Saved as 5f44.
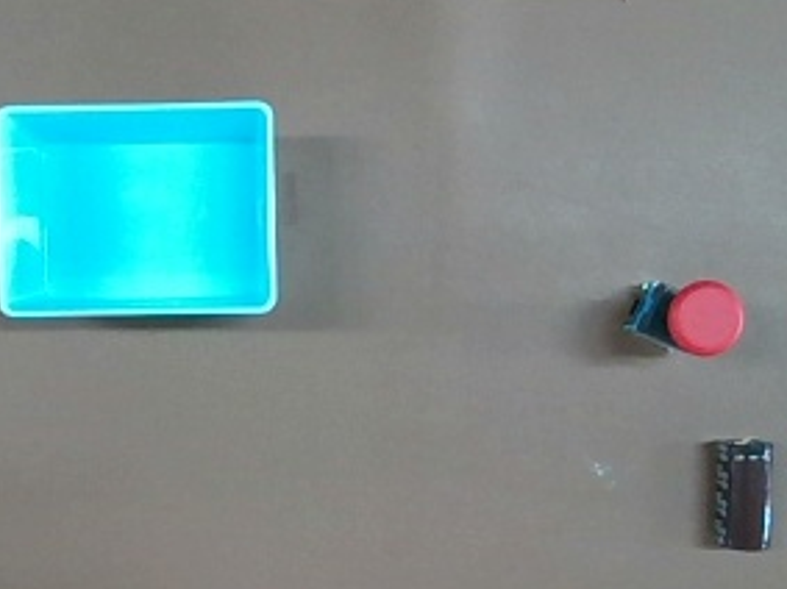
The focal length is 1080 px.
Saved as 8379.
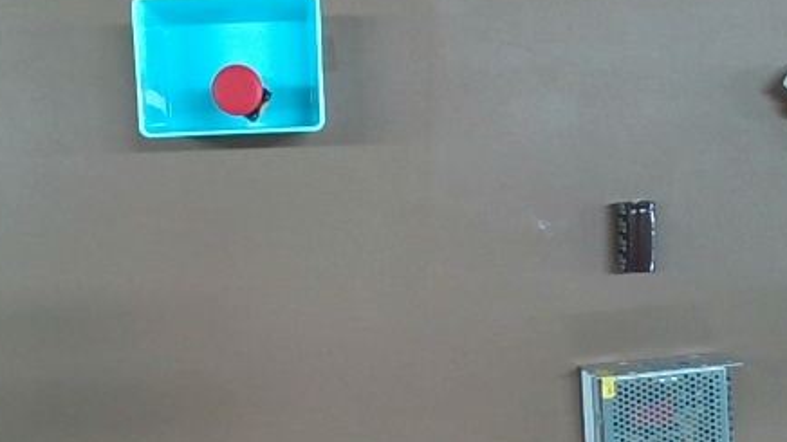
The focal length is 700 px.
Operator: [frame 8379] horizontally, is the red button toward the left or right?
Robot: Left
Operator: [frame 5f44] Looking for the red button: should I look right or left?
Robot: Right
